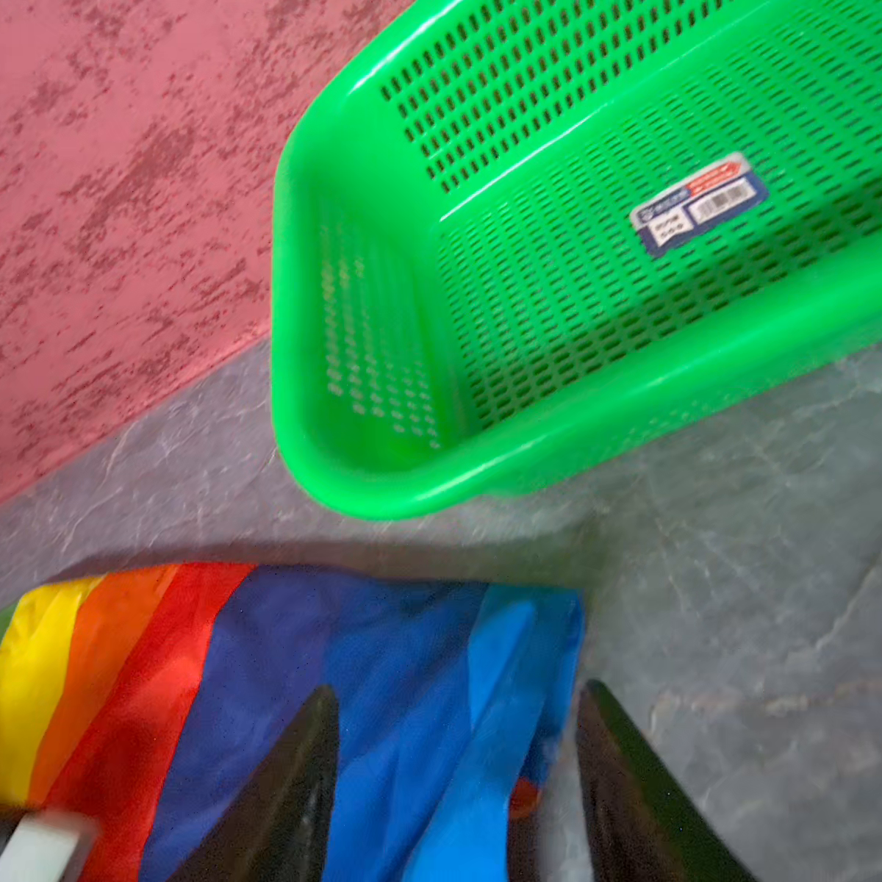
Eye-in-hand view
For horizontal alignment with the stationary gripper, must the green perforated basket at (495, 332) be moved to the left? Answer: yes
The small label at (720, 191) won't move. To reach it, does the green perforated basket at (495, 332) go up or down in the image? Answer: up
Should the gripper move right or left so that it ends up closer to the small label at (720, 191)? Answer: right
